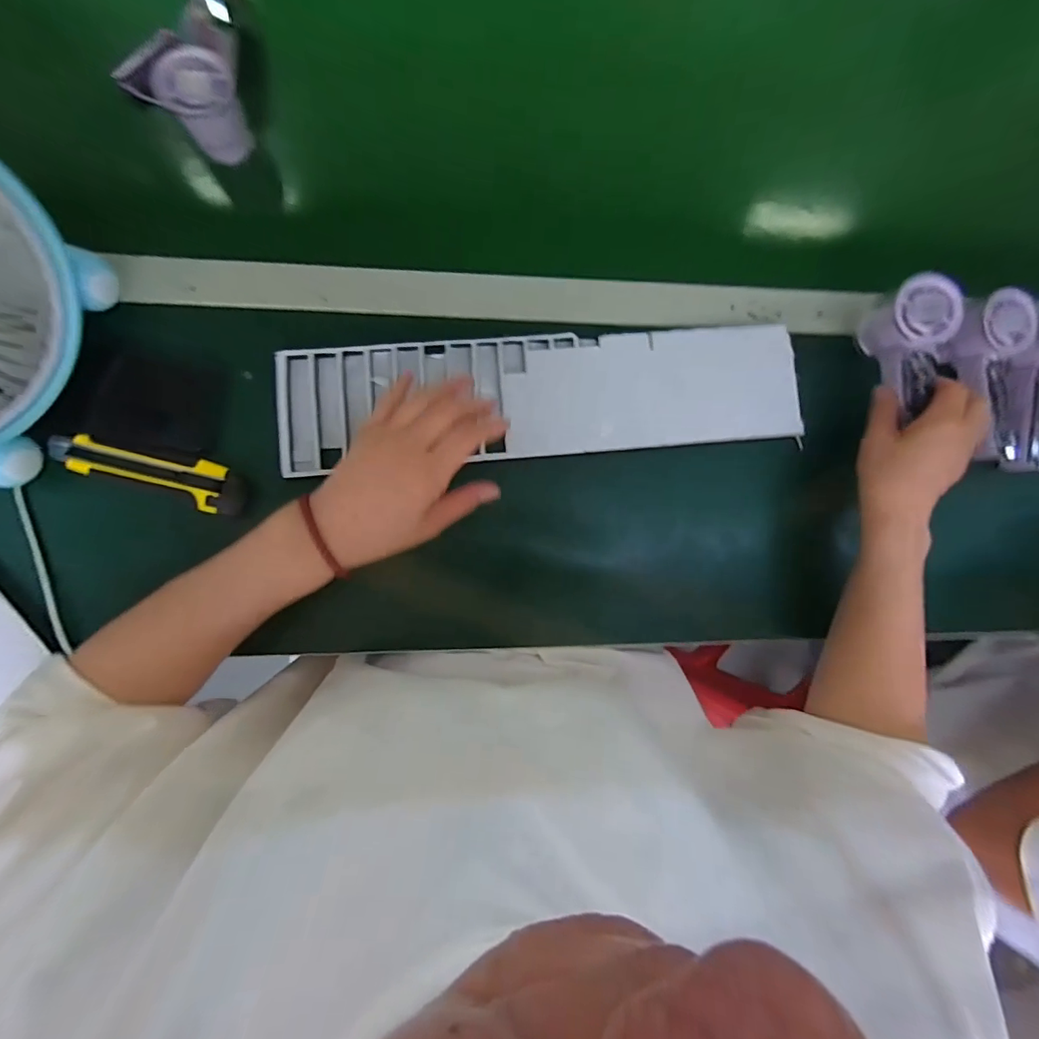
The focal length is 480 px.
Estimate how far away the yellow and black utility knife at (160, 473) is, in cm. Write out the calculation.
Opposite edges: (49, 438), (247, 499)
Real size across the view ≈ 16.7 cm
Apparent size = √((247 − 49)² + (499 − 438)²) = 207 px
Distance from the camera = focal length × real size / apparent size = 480 × 16.7 / 207 = 38.7 cm
